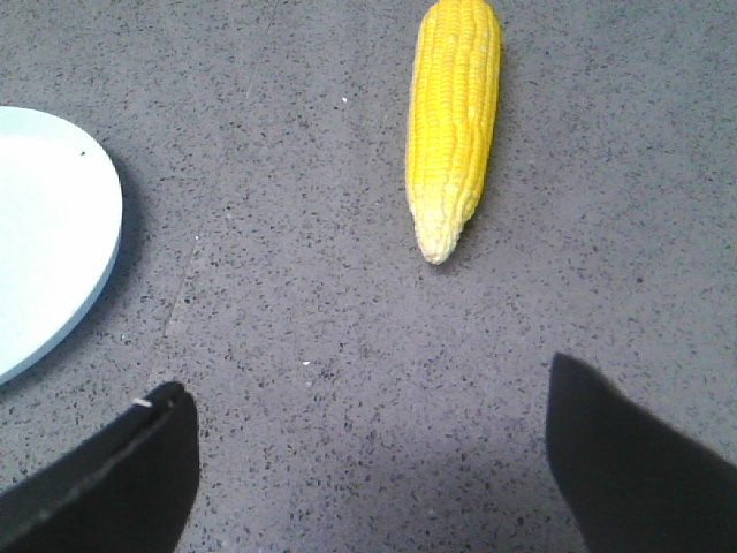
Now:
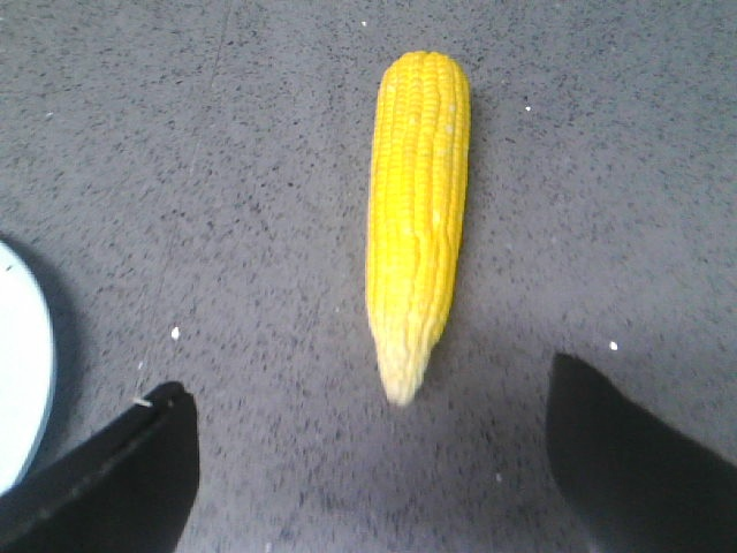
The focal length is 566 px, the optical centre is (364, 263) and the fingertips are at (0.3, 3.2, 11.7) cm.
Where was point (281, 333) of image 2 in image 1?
[325, 219]
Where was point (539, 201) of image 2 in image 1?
[560, 129]
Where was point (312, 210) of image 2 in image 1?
[355, 128]
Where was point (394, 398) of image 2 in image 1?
[430, 254]
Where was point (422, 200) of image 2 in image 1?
[460, 97]
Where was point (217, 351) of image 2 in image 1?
[266, 230]
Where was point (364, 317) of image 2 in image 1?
[400, 210]
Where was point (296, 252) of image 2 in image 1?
[340, 159]
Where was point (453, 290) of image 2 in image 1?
[484, 177]
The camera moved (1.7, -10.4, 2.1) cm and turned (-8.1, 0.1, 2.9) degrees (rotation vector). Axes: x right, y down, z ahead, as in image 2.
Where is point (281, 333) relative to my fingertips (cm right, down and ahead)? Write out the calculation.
In image 1: (325, 219)
Lens distortion: small
Corrected for the turn = (325, 219) rotated by (8.1, -0.1, -2.9) degrees = (319, 139)
Disparity in y = 139 - 333 = -194 px
Pixels from centre = 139 - 263 = -124 px
Depth = (focal length · move down - pixels from centre · move ahead) / disparity = (566 · (-10.4) - (-124) · 2.1) / (-194) = (-5886.4 - (-260.4)) / (-194) = -5626 / (-194) = 29.0 cm
Right of the camera = (x - centre x) · depth / focal length = (281 - 364) · 29.0 / 566 = -4.3 cm
Down from the camera = (y - centre y) · depth / focal length = (333 - 263) · 29.0 / 566 = 3.6 cm
From the fingertips = (right, down, depth) - fingertips = (-4.3, 3.6, 29.0) - (0.3, 3.2, 11.7) = (-4.6, 0.4, 17.3) cm
Between the fingers? no
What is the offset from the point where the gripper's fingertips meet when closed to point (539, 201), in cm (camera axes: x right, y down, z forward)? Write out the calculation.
In image 1: (560, 129)
Lens distortion: small
Corrected for the turn = (560, 129) rotated by (8.1, -0.1, -2.9) degrees = (559, 31)
Disparity in y = 31 - 201 = -170 px
Pixels from centre = 31 - 263 = -232 px
Depth = (focal length · move down - pixels from centre · move ahead) / disparity = (566 · (-10.4) - (-232) · 2.1) / (-170) = (-5886.4 - (-487.2)) / (-170) = -5399.2 / (-170) = 31.8 cm
Right of the camera = (x - centre x) · depth / focal length = (539 - 364) · 31.8 / 566 = 9.8 cm
Down from the camera = (y - centre y) · depth / focal length = (201 - 263) · 31.8 / 566 = -3.5 cm
From the fingertips = (right, down, depth) - fingertips = (9.8, -3.5, 31.8) - (0.3, 3.2, 11.7) = (9.5, -6.7, 20.1) cm
Between the fingers? no
